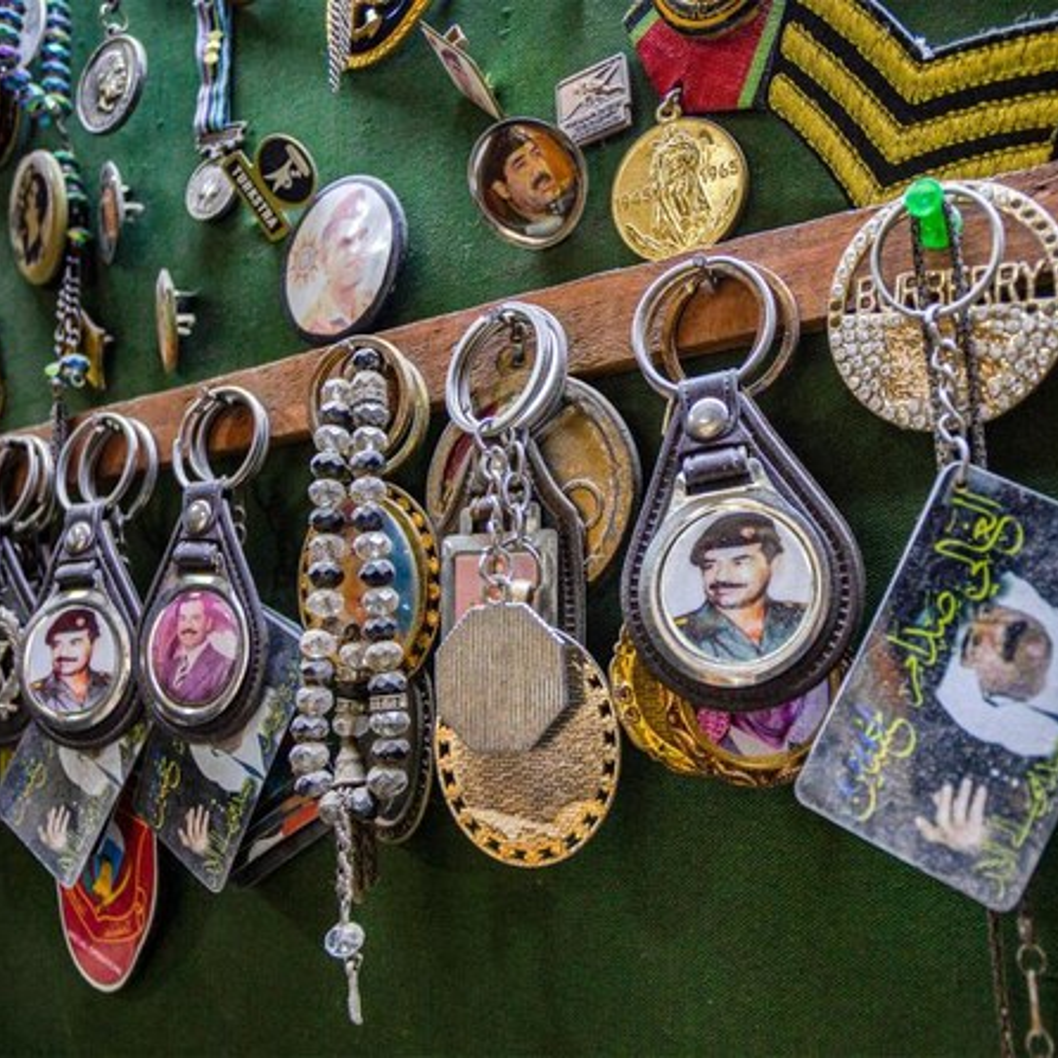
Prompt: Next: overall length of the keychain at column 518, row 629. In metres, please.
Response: roughly 0.11 m

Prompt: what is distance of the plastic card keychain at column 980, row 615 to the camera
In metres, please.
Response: roughly 0.23 m

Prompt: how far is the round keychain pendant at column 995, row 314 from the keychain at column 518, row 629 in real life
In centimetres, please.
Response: roughly 10 cm

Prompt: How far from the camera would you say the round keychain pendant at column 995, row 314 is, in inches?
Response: roughly 10 in

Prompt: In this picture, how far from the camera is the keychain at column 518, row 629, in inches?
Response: roughly 11 in

